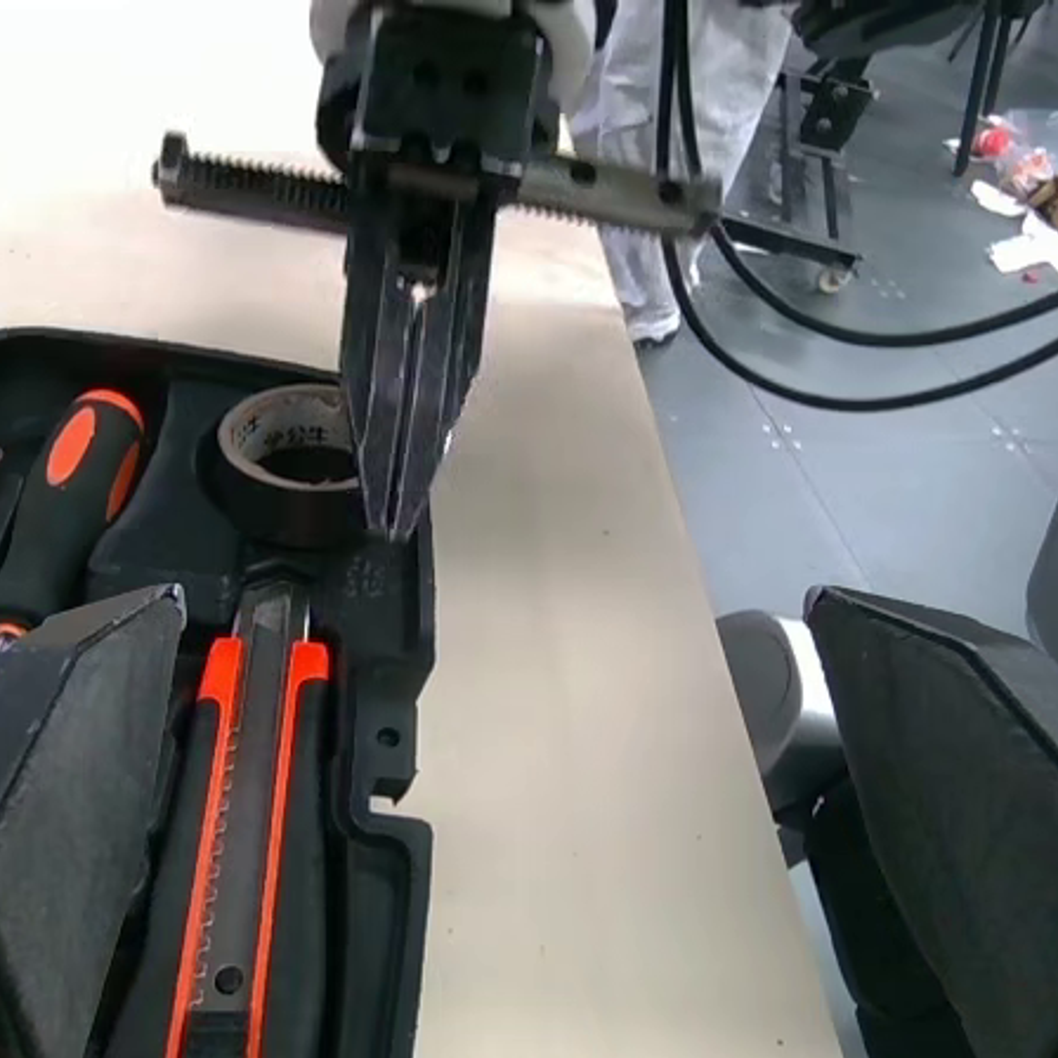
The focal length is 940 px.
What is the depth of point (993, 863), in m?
0.071
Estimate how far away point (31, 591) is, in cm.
21.3
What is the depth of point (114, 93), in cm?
43.4
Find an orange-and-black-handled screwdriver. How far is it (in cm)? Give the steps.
Position in the image: (79, 482)
Edges: (17, 515), (88, 553)
Apparent size = sqrt((88 - 17)^2 + (553 - 515)^2) = 81 px
Actual size ≈ 2.0 cm
Distance from the camera = focal length * actual size / apparent size = 940 * 2.0 / 81 = 23.2 cm
